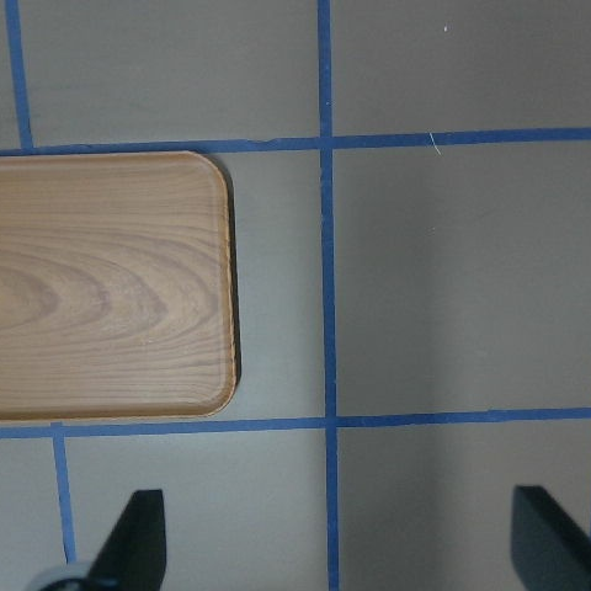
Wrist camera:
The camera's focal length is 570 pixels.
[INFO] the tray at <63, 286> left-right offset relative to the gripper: left by 205 mm
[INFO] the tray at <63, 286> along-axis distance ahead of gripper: 322 mm
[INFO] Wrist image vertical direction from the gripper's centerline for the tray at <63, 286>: up
